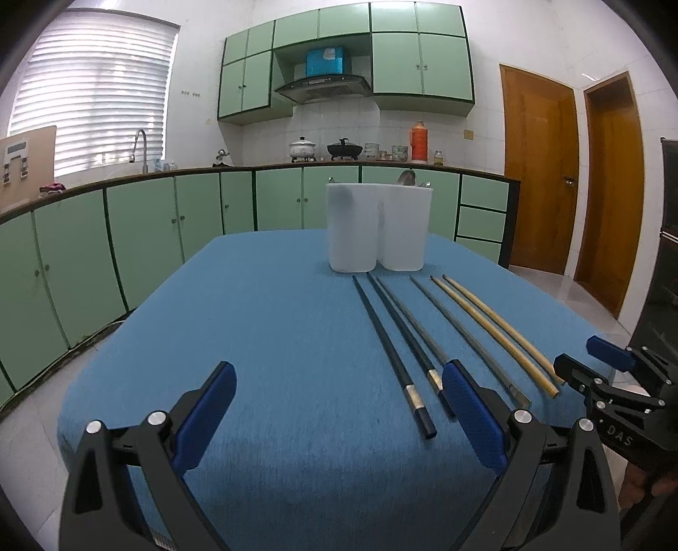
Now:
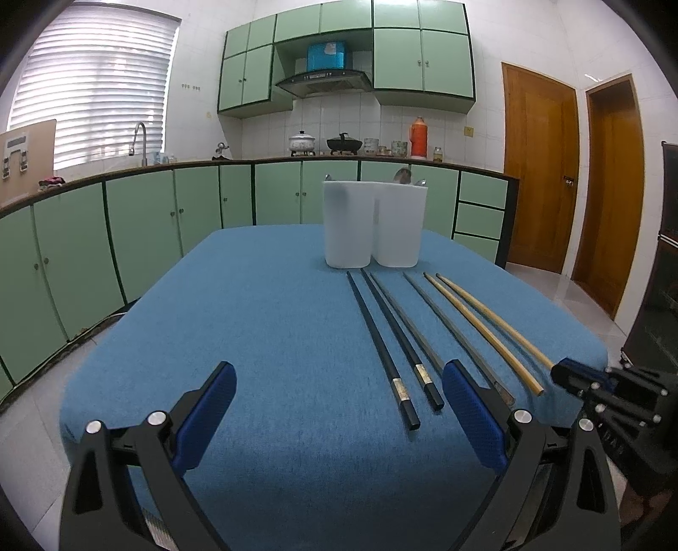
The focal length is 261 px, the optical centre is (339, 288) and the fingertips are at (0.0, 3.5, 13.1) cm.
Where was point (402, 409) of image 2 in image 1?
[417, 417]
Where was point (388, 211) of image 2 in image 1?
[393, 214]
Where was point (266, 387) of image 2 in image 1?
[272, 397]
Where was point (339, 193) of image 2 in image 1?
[343, 196]
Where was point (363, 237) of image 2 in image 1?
[368, 241]
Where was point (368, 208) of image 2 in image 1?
[373, 211]
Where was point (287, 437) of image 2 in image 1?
[296, 449]
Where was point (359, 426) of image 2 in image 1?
[371, 436]
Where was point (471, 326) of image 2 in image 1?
[482, 329]
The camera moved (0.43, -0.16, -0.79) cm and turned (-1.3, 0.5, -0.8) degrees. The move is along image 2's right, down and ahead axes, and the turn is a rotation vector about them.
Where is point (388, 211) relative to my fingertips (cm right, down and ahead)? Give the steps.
Same point in image 1: (393, 214)
Lens distortion: small
With the camera's turn undone = (393, 214) rotated by (1.3, -0.5, 0.8) degrees = (392, 208)
Parallax in x = 392 − 388 = 4 px, too small to triangulate
Depth ≈ 34.5 cm
Right of the camera ≈ 6.8 cm
Down from the camera ≈ -10.7 cm
Offset = (right, down, depth) − fingertips = (6.8, -10.7, 34.5) − (0.0, 3.5, 13.1) = (6.8, -14.2, 21.4) cm
Between the fingers? no
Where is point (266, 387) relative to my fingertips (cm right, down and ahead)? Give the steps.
Same point in image 1: (272, 397)
Lens distortion: small
With the camera's turn undone = (272, 397) rotated by (1.3, -0.5, 0.8) degrees = (269, 389)
Parallax in x = 269 − 266 = 3 px, too small to triangulate
Depth ≈ 16.3 cm
Right of the camera ≈ -5.0 cm
Down from the camera ≈ 6.7 cm
Offset = (right, down, depth) − fingertips = (-5.0, 6.7, 16.3) − (0.0, 3.5, 13.1) = (-5.0, 3.2, 3.2) cm
Between the fingers? no
